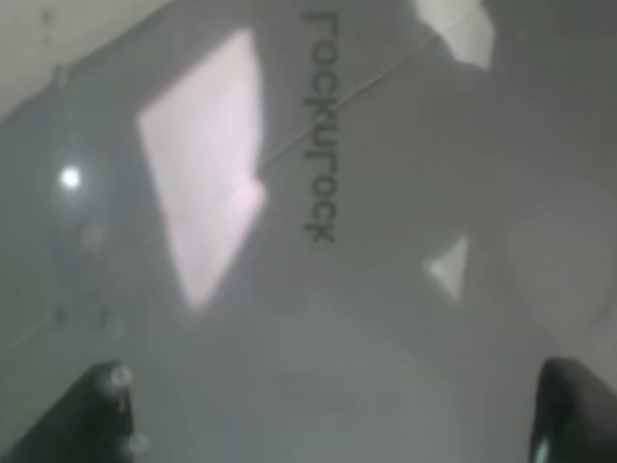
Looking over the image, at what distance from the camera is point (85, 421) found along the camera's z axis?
0.101m

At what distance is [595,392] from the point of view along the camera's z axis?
111 millimetres

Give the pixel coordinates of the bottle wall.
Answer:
[310, 216]

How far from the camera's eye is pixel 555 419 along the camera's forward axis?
116 mm

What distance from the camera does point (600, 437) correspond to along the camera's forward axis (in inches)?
4.01

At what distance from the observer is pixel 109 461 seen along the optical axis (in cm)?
10.9
